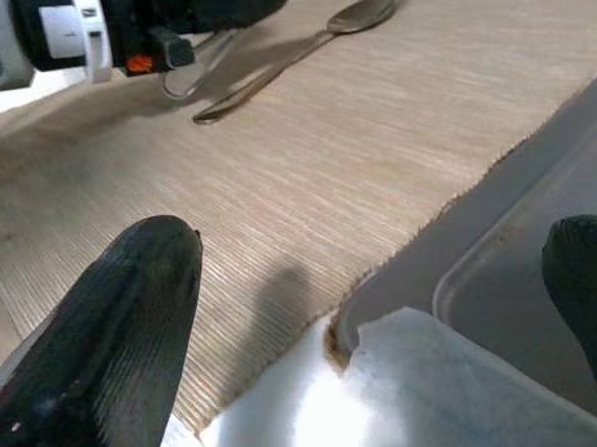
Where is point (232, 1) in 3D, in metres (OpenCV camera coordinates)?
(-0.035, -0.119, 0.273)

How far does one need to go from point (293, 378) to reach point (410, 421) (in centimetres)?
3.2

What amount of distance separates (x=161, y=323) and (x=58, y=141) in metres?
0.268

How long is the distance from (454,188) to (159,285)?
0.396 feet

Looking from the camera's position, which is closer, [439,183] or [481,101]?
[439,183]

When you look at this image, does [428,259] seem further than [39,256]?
No

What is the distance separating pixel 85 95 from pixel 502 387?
0.349 metres

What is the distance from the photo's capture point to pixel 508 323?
0.123 meters

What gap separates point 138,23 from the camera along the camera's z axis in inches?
10.22

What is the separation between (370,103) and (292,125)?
0.039 meters

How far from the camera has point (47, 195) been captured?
0.831ft

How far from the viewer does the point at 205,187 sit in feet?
0.714

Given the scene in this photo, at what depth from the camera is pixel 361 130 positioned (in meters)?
0.224

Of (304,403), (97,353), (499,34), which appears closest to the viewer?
(97,353)

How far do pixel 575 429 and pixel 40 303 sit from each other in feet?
0.540

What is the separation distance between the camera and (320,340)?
13.3 cm

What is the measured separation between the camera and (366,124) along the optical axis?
22.7 cm

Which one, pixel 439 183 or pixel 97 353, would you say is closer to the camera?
pixel 97 353

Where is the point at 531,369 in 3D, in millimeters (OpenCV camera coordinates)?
(52, 32, 112)

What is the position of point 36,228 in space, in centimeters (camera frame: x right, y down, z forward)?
(-11.1, 0.2, 22.8)

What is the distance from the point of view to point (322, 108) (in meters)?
0.252

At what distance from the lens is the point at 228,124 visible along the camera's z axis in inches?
10.44

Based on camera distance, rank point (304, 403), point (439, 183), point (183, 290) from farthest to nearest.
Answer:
point (439, 183)
point (304, 403)
point (183, 290)
